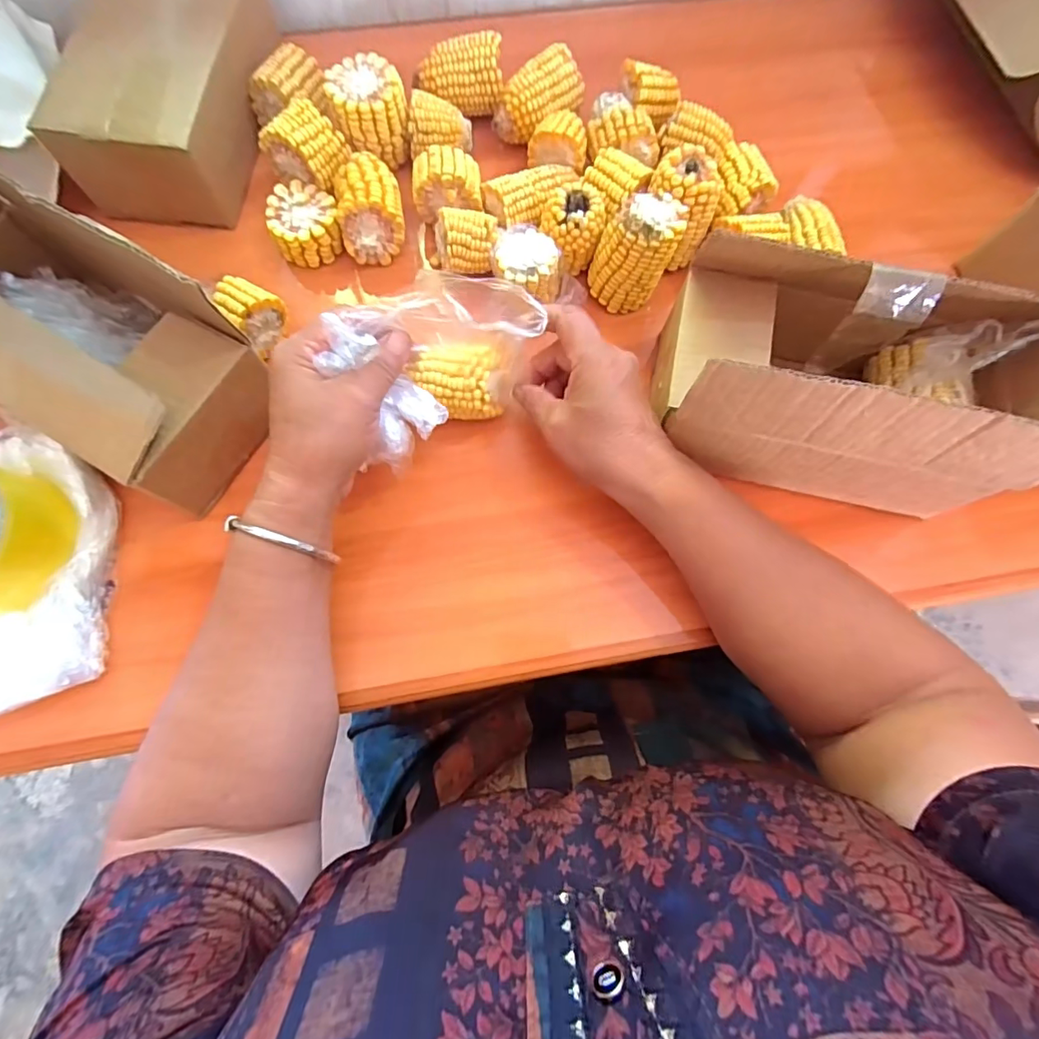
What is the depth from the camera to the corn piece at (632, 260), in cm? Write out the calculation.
Edges: (667, 193), (604, 307)
Physical size across the line of sight ≈ 9.8 cm
Size in pixels = sqrt((667 - 604)^2 + (307 - 193)^2) = 130 px
Focal length ≈ 500 px
Depth = focal length * physical size / size in pixels = 500 * 9.8 / 130 = 37.7 cm
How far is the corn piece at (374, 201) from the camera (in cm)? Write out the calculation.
Edges: (361, 151), (377, 266)
Physical size across the line of sight ≈ 9.0 cm
Size in pixels = sqrt((377 - 361)^2 + (266 - 151)^2) = 116 px
Depth = focal length * physical size / size in pixels = 500 * 9.0 / 116 = 38.8 cm
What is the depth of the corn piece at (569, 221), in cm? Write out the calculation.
Edges: (574, 181), (574, 276)
Physical size across the line of sight ≈ 7.4 cm
Size in pixels = 276 - 181 = 95 px
Depth = focal length * physical size / size in pixels = 500 * 7.4 / 95 = 38.9 cm
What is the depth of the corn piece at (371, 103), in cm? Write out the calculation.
Edges: (362, 52), (393, 169)
Physical size across the line of sight ≈ 9.7 cm
Size in pixels = sqrt((393 - 362)^2 + (169 - 52)^2) = 121 px
Depth = focal length * physical size / size in pixels = 500 * 9.7 / 121 = 40.1 cm
